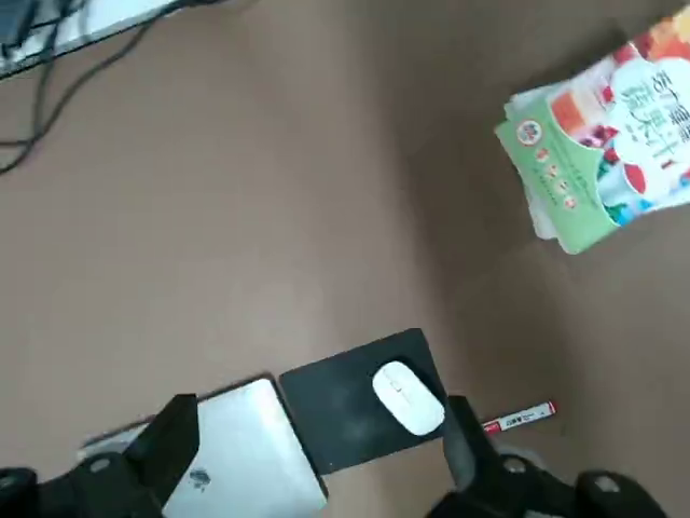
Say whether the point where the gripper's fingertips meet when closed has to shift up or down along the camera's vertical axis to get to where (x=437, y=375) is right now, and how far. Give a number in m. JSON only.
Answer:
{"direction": "down", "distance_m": 0.099}

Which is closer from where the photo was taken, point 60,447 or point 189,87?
point 189,87

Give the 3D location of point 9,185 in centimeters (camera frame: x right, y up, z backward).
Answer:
(-44.5, 10.5, -54.6)

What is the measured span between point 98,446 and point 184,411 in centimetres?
59.1

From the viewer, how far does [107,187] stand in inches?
21.40

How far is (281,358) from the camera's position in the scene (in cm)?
57.1

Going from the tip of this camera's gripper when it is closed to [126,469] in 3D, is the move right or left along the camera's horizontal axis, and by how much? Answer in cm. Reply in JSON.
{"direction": "left", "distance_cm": 4.2}

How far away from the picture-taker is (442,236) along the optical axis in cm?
54.2

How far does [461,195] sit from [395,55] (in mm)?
192

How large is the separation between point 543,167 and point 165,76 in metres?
0.48

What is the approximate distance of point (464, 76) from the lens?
1.682 feet

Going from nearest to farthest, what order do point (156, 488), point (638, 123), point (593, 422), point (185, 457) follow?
point (156, 488)
point (185, 457)
point (638, 123)
point (593, 422)

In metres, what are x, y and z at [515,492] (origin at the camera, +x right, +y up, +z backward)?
(0.035, -0.047, -0.086)

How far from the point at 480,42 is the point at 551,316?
1.181 feet

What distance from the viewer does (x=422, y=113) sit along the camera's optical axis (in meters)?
0.52

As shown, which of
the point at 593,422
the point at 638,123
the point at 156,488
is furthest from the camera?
the point at 593,422

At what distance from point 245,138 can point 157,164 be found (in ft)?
0.39

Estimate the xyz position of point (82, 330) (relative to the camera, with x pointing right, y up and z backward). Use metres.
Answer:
(-0.365, -0.091, -0.573)

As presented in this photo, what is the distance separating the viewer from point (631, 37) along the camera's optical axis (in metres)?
0.50

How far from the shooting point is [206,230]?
549 mm

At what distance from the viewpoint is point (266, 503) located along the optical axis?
1.949 feet

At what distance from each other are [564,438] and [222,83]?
0.66 metres

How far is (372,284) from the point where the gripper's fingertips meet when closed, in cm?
40.0

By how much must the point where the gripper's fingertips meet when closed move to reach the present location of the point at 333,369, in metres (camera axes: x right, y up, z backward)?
(-0.010, -0.091, -0.412)

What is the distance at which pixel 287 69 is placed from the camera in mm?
517

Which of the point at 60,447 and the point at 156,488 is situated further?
the point at 60,447

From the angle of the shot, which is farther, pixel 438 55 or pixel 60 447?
pixel 60 447
